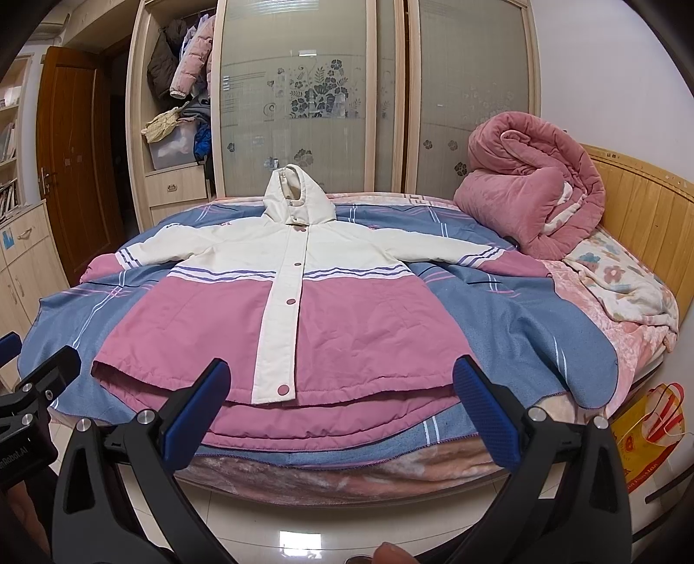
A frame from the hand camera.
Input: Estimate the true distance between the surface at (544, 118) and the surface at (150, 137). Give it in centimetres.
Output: 231.0cm.
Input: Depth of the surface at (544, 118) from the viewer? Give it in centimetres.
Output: 100.6cm.
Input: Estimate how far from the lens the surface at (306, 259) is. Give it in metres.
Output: 0.603m.
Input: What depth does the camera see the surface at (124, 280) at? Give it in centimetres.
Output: 48.3cm.
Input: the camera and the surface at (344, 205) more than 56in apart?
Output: No.
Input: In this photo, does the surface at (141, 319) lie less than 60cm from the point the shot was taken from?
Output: Yes.
